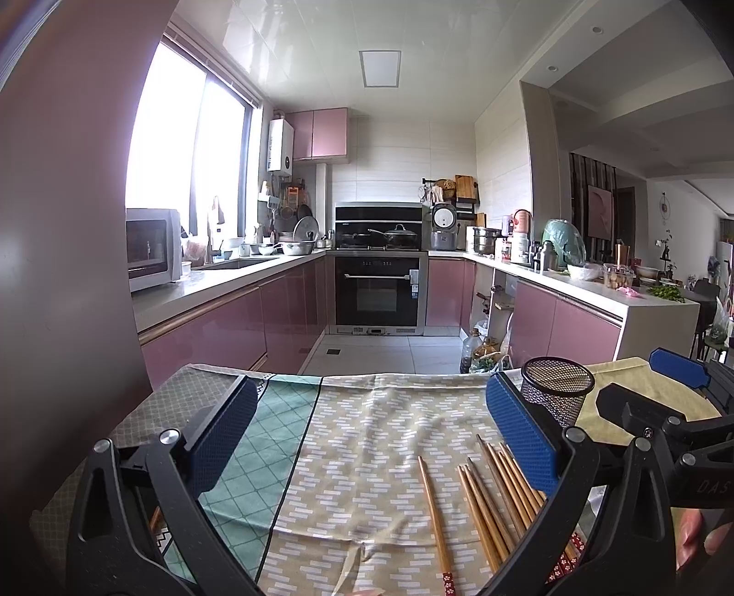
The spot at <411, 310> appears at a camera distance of 2.61 meters.
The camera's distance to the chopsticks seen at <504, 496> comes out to 0.20 meters.
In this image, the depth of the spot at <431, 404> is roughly 0.38 meters.
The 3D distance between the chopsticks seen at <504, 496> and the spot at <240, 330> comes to 1.00 meters.
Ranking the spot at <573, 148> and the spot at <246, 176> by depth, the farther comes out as the spot at <573, 148>.
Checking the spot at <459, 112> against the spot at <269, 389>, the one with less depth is the spot at <269, 389>.
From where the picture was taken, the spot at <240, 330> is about 0.98 meters away.
